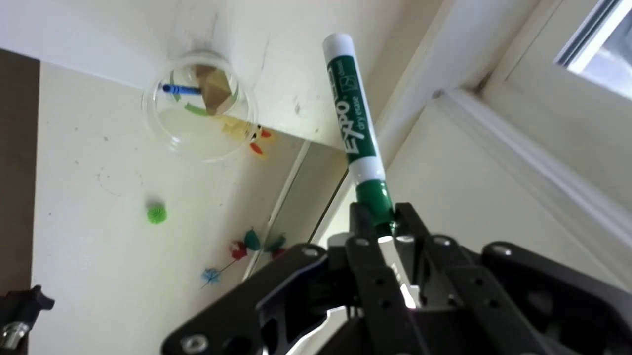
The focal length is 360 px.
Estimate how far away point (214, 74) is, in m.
0.384
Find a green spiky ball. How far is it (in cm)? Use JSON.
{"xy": [156, 212], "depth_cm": 73.6}
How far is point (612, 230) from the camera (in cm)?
28.6
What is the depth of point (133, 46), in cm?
36.9
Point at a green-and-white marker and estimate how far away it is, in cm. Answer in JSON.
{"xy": [354, 122], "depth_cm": 18.9}
